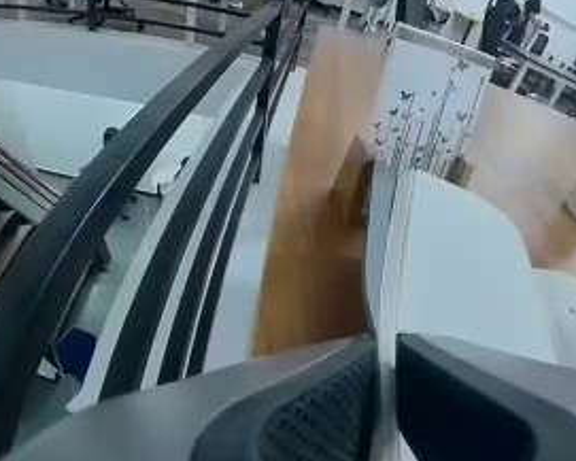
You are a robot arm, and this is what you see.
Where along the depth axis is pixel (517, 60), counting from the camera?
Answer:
Roughly 2054mm from the viewpoint.
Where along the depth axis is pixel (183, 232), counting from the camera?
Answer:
Roughly 457mm from the viewpoint.
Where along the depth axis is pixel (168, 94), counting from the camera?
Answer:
Roughly 334mm from the viewpoint.
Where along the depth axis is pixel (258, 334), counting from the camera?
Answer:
Roughly 175mm from the viewpoint.
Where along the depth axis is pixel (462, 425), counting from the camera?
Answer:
Roughly 74mm from the viewpoint.
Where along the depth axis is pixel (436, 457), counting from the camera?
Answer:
Roughly 85mm from the viewpoint.
